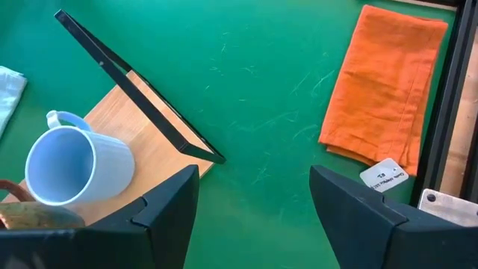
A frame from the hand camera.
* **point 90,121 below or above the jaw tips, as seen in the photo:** above
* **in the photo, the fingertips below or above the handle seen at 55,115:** below
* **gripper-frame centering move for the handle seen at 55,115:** left 0.238m, then down 0.025m
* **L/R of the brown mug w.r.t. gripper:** left
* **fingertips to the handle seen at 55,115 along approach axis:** 0.190m
